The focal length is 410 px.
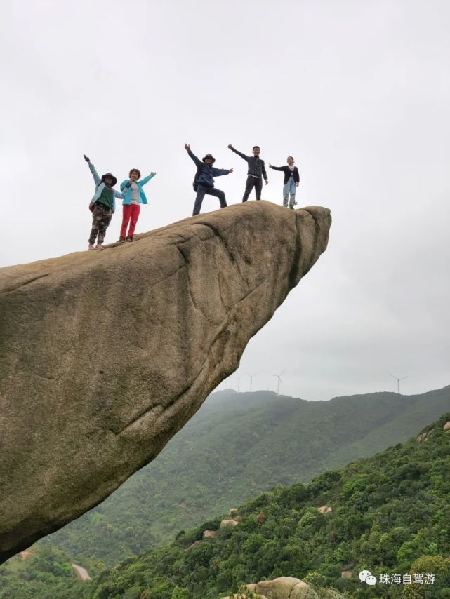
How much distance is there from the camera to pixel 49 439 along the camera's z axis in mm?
7496

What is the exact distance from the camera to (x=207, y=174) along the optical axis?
13.5 metres

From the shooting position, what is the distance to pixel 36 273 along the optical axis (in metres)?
8.60

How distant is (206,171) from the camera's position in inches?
530

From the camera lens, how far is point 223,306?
35.5 feet

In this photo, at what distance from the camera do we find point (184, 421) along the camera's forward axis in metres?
10.1

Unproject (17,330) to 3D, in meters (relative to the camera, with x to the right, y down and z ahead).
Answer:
(-3.92, 0.59, 7.73)

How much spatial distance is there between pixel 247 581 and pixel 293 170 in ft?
129

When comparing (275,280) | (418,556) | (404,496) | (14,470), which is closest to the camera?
(14,470)

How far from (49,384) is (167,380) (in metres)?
2.40

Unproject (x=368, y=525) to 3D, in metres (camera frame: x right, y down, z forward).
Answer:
(13.80, 21.74, 39.31)

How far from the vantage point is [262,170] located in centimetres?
1479

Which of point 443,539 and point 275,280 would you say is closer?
point 275,280

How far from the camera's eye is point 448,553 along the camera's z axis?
31.0 m

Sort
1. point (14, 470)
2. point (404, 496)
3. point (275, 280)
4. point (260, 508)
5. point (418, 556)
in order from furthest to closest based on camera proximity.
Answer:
point (260, 508), point (404, 496), point (418, 556), point (275, 280), point (14, 470)

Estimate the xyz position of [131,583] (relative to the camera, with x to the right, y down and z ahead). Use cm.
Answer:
(-1059, 3228, 4628)

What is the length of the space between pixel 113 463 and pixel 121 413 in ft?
3.36

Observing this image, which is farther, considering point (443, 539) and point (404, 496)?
point (404, 496)

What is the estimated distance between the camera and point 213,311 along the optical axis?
10.4m

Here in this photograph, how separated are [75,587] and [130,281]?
6359 cm

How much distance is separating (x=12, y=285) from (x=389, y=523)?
134 ft

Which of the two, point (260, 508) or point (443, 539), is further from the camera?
point (260, 508)

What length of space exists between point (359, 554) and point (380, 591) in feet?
18.9
